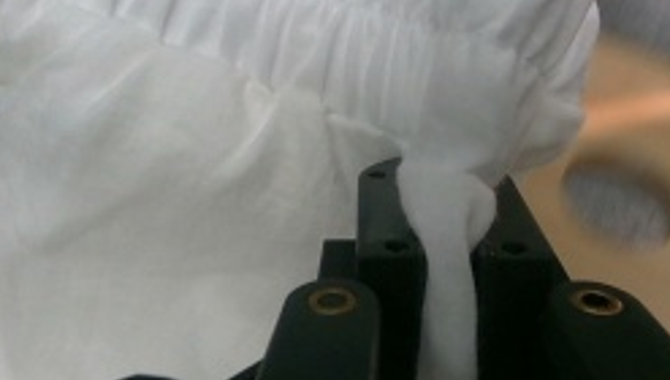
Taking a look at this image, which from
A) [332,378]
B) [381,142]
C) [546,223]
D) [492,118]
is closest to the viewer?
[332,378]

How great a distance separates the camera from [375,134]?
11.6 cm

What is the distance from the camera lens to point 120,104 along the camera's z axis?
0.405ft

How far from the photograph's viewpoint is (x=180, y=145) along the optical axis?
123 millimetres

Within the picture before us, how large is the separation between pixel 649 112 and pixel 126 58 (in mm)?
229

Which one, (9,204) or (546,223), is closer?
(9,204)

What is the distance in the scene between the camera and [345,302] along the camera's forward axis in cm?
7.1

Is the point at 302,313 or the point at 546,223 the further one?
the point at 546,223

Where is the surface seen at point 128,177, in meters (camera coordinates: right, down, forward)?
(-0.043, -0.003, 0.125)

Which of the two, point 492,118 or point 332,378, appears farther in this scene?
point 492,118

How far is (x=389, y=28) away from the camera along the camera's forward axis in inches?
4.47

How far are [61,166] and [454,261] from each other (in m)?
0.090

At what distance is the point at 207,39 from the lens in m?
0.130

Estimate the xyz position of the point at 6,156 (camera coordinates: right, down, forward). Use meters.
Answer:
(-0.070, -0.007, 0.130)

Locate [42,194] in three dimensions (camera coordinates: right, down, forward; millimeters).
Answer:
(-62, 1, 129)

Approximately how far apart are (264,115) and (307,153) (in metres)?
0.012

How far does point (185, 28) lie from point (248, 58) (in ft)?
0.053

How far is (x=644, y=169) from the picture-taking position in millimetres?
243

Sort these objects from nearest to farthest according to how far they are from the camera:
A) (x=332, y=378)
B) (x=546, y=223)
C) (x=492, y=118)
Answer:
1. (x=332, y=378)
2. (x=492, y=118)
3. (x=546, y=223)

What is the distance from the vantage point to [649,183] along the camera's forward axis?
0.239 meters

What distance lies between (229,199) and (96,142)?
30 millimetres

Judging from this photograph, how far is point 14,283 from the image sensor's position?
126 millimetres

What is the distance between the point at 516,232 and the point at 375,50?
51mm
